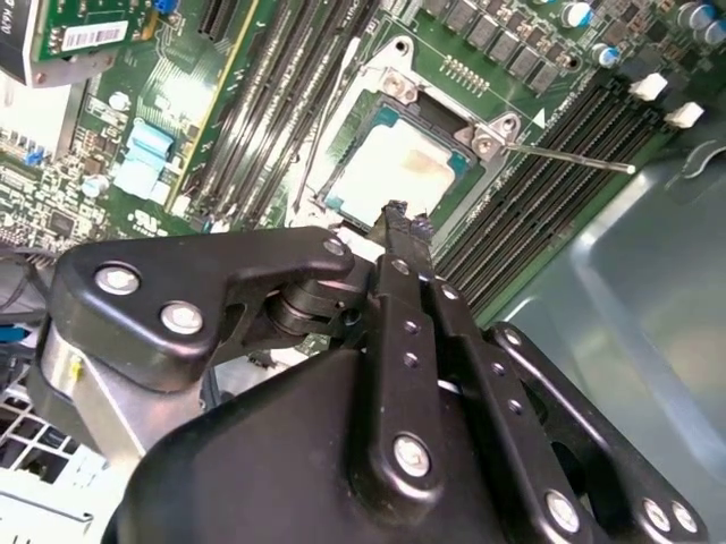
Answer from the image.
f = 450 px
(1) Range to pixel x=594, y=266 in meters? Leave out the unit.
Solution: 0.203
(2) From pixel x=642, y=290, how far is pixel x=246, y=175 in meters? Leave out the unit.
Solution: 0.173
(3) Work out how far pixel x=393, y=515 is from the camera's viewpoint. Give it in meters. Leave out the unit.
Solution: 0.058
(4) How distant is pixel x=600, y=194 from pixel x=626, y=17 in meters? Leave out the unit.
Solution: 0.072
